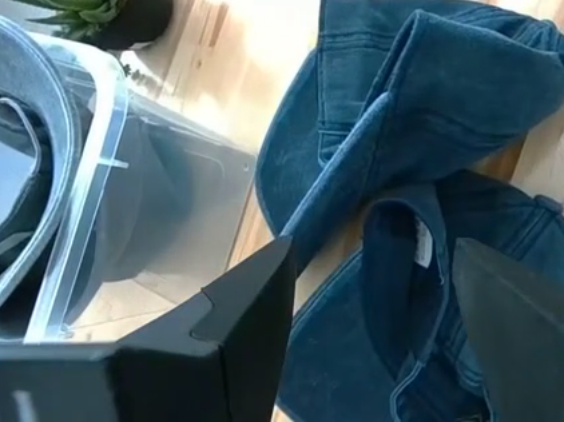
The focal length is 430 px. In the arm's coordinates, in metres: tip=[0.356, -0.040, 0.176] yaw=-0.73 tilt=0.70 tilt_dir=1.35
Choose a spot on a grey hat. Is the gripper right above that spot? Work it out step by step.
Grey hat: at (30, 206)
Where the gripper would land: (467, 280)
Gap right in the image ≈ -0.240 m
Gap up in the image ≈ 0.045 m
Image right, in the arm's axes = (cos(yaw), sin(yaw)) = (cos(-0.73), sin(-0.73)) = (0.745, -0.667)
Image up, in the arm's axes = (-sin(yaw), cos(yaw)) = (0.667, 0.745)
Move = gap right × image right + gap up × image up = -0.240 × (0.745, -0.667) + 0.045 × (0.667, 0.745) = (-0.149, 0.194) m
New position = tip + move = (0.356, -0.040) + (-0.149, 0.194) = (0.207, 0.154) m
Length of the move = √((-0.149)² + 0.194²) = 0.245 m
Lined up (within 0.02 m)? 0.245 ≥ 0.02, so no
